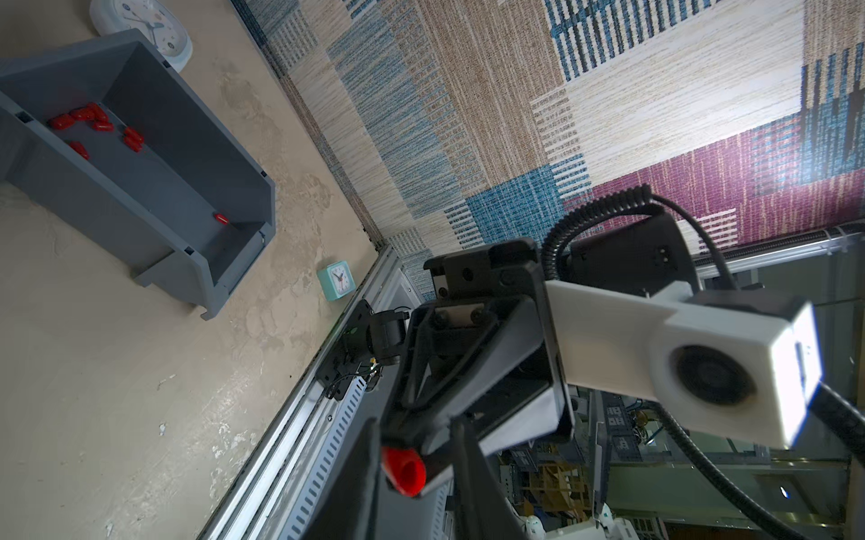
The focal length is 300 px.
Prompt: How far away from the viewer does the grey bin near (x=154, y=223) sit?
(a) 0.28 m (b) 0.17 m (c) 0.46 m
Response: a

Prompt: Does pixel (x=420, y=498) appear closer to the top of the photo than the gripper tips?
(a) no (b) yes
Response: a

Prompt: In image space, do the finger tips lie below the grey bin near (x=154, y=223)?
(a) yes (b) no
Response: a

